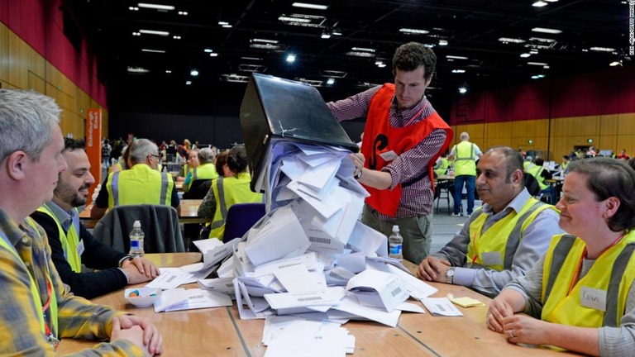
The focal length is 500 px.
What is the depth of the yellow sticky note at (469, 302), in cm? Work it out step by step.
Endpoints: (451, 302), (482, 302)
Physical size ≈ 11.4 cm
Size in pixels = 482 - 451 = 31 px
Distance from the camera = focal length × physical size / size in pixels = 500 × 11.4 / 31 = 183.9 cm
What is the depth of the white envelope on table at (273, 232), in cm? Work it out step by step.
Endpoints: (245, 253), (302, 225)
Physical size ≈ 21.8 cm
Size in pixels = √((302 - 245)² + (253 - 225)²) = 64 px
Distance from the camera = focal length × physical size / size in pixels = 500 × 21.8 / 64 = 170.3 cm
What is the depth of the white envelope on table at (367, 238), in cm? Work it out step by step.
Endpoints: (349, 237), (387, 255)
Physical size ≈ 16.3 cm
Size in pixels = √((387 - 349)² + (255 - 237)²) = 42 px
Distance from the camera = focal length × physical size / size in pixels = 500 × 16.3 / 42 = 194.0 cm
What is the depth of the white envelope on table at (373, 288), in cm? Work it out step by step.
Endpoints: (347, 281), (408, 297)
Physical size ≈ 21.3 cm
Size in pixels = √((408 - 347)² + (297 - 281)²) = 63 px
Distance from the camera = focal length × physical size / size in pixels = 500 × 21.3 / 63 = 169.0 cm
